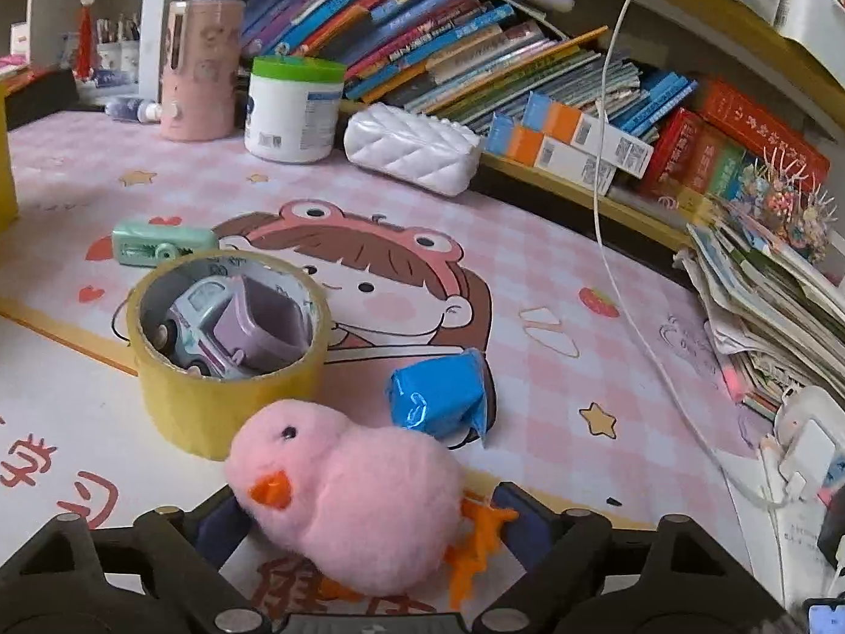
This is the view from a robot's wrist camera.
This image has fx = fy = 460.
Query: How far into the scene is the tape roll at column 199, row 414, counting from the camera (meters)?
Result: 0.155 meters.
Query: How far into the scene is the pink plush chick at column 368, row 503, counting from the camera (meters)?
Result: 0.110 meters.
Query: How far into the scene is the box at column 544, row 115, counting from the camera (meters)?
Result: 0.391 meters.
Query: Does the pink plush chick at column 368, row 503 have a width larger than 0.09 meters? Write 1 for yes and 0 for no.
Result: 0
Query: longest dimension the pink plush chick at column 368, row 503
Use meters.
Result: 0.066 meters.
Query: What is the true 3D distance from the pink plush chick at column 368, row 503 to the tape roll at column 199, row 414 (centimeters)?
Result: 7.8 centimeters.
